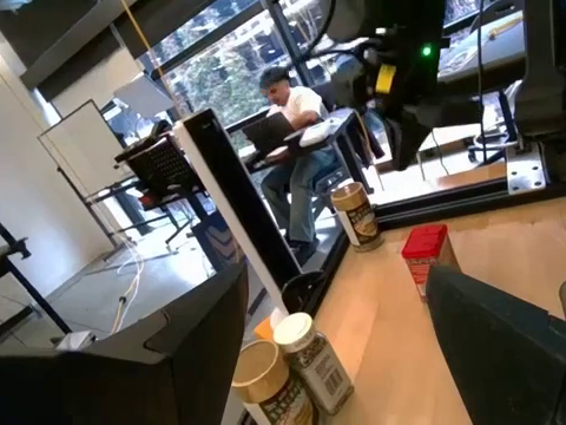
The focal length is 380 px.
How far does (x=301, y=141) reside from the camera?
2107mm

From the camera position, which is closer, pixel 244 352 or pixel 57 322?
pixel 244 352

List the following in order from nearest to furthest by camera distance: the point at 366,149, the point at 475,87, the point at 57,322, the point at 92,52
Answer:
the point at 475,87 < the point at 366,149 < the point at 57,322 < the point at 92,52

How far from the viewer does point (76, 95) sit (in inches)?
154.78

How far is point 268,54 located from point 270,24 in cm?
23.2

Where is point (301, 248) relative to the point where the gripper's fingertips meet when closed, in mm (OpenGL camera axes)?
(117, -234, -2583)

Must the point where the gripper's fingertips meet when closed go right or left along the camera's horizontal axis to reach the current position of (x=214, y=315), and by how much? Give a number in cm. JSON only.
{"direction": "left", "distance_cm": 2.7}

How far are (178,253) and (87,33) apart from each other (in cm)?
224.6

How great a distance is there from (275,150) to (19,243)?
1940 millimetres

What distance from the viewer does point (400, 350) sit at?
443 millimetres

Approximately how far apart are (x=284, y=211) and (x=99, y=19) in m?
2.46

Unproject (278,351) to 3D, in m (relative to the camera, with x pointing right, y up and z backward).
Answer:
(-0.004, -0.135, -0.371)

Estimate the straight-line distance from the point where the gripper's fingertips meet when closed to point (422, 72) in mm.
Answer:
334

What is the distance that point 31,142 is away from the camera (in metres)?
3.97

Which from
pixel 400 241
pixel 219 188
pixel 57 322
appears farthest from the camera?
pixel 57 322

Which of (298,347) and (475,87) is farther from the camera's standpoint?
(475,87)

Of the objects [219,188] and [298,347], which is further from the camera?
[219,188]

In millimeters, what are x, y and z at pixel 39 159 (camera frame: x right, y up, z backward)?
(-2537, 547, -4017)

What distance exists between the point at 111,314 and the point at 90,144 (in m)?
1.49

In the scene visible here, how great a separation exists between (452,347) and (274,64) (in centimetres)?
337.4

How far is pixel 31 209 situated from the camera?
3.90m

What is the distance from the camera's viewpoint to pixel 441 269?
0.10m

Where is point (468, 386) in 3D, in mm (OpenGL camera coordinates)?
(41, -38, -82)

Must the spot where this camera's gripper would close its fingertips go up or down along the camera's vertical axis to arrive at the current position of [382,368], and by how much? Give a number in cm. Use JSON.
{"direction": "down", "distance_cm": 15.9}

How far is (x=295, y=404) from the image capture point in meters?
0.37

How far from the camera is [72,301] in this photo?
4130mm

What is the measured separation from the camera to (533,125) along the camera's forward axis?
0.52m
